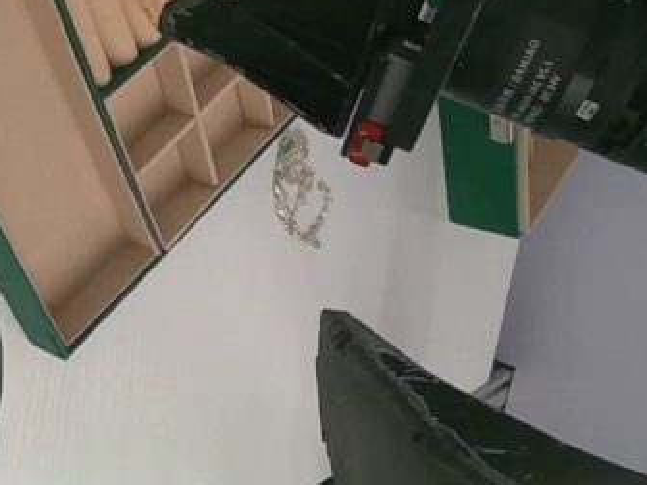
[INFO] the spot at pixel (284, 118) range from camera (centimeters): 43.1
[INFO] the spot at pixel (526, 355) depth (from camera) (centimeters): 97.8
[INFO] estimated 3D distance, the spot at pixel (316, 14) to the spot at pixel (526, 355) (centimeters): 75.9
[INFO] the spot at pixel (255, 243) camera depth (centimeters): 47.7
